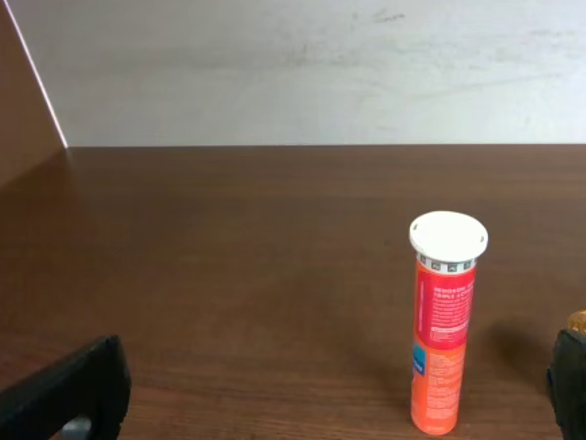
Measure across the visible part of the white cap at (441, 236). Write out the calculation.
Physical span ≈ 3.2 cm
Edge pixels: (410, 236), (487, 236)
Apparent span = 487 − 410 = 77 px
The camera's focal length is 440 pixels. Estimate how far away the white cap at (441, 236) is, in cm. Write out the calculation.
Distance from the camera = focal length × physical span / apparent span = 440 × 3.2 / 77 = 18.3 cm
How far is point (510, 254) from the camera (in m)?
0.395
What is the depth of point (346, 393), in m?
0.282
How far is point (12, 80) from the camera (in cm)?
61.6
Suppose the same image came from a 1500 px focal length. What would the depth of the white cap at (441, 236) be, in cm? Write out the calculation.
Distance from the camera = focal length × physical span / apparent span = 1500 × 3.2 / 77 = 62.3 cm
